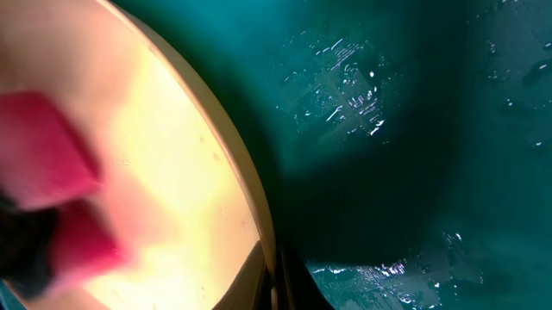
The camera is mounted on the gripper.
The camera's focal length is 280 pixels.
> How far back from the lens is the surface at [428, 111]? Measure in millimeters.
It's roughly 67 mm from the lens.
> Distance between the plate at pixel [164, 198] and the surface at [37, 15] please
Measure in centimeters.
The distance is about 8.6 cm.
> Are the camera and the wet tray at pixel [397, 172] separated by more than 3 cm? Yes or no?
yes
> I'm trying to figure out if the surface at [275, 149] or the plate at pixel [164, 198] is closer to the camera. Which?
Looks like the surface at [275, 149].
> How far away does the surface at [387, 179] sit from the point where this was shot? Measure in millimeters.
Roughly 76 mm from the viewpoint.
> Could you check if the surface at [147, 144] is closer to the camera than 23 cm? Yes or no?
yes
